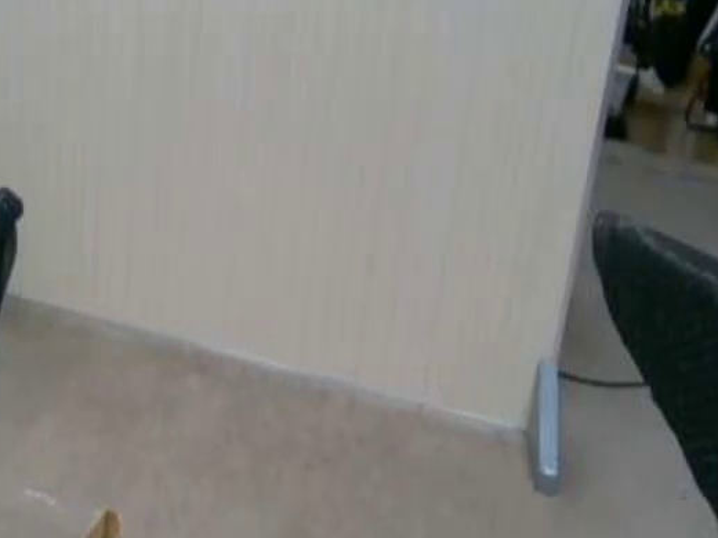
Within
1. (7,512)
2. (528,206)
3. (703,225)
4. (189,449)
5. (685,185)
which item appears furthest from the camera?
(685,185)

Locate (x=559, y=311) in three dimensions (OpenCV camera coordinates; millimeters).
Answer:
(324, 52, 1172)

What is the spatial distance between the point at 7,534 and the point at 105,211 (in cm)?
50.5

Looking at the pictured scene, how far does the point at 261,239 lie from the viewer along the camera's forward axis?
3.804 ft

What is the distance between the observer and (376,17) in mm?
1071

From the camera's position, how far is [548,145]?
1.110 metres

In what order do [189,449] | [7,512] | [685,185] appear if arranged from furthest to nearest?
[685,185], [189,449], [7,512]

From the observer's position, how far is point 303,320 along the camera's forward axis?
3.908 ft

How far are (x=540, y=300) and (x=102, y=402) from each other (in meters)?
0.720

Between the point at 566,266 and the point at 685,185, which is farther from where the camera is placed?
the point at 685,185

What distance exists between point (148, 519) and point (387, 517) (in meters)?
0.328

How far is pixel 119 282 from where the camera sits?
1.186 meters

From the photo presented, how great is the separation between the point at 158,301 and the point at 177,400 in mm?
186

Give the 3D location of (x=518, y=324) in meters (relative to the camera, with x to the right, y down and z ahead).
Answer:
(0.259, 0.070, 1.179)

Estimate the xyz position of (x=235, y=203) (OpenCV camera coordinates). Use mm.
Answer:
(-214, -84, 1147)

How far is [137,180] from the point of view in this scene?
114.0 centimetres

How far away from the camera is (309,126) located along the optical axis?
111.3cm

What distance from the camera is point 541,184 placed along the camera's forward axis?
1.124 metres

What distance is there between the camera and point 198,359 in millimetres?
1180

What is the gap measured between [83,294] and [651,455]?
3.366 ft

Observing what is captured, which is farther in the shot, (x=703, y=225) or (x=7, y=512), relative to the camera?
(x=703, y=225)

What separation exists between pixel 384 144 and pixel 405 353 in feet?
0.910

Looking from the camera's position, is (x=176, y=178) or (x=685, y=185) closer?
(x=176, y=178)
